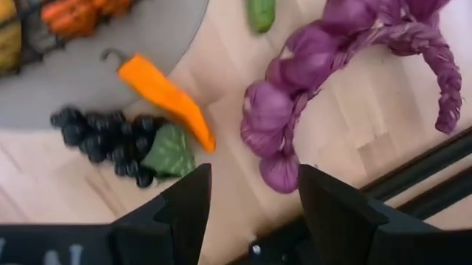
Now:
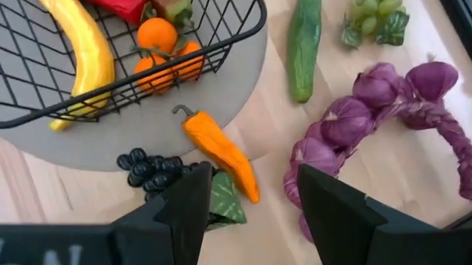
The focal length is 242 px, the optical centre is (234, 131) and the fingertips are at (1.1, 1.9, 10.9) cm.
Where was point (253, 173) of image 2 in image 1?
[206, 121]
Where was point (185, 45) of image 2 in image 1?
out of view
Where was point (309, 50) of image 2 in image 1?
out of view
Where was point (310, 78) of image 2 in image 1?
out of view
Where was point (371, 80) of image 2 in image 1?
[342, 1]
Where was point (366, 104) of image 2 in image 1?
[332, 34]
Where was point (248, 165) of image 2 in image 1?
[200, 113]
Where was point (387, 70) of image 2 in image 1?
out of view
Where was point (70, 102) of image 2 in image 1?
out of view
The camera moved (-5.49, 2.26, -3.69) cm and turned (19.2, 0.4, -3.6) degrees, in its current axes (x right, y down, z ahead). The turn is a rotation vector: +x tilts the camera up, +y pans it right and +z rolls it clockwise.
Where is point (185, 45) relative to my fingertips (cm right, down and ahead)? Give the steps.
Same point in image 1: out of view, so can't triangulate
Depth ≈ 28.0 cm
Right of the camera = (x - centre x) * depth / focal length = (185 - 234) * 28.0 / 242 = -5.7 cm
Down from the camera = (y - centre y) * depth / focal length = (45 - 131) * 28.0 / 242 = -10.0 cm
Offset = (right, down, depth) - fingertips = (-5.7, -10.0, 28.0) - (1.1, 1.9, 10.9) = (-6.8, -11.9, 17.1) cm
Would closing now pinch that exact spot? no
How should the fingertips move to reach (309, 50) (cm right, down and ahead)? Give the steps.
Same point in image 1: out of view, so can't triangulate
Depth ≈ 29.8 cm
Right of the camera = (x - centre x) * depth / focal length = (309 - 234) * 29.8 / 242 = 9.2 cm
Down from the camera = (y - centre y) * depth / focal length = (50 - 131) * 29.8 / 242 = -10.0 cm
Offset = (right, down, depth) - fingertips = (9.2, -10.0, 29.8) - (1.1, 1.9, 10.9) = (8.1, -11.9, 18.9) cm
Would closing now pinch that exact spot? no
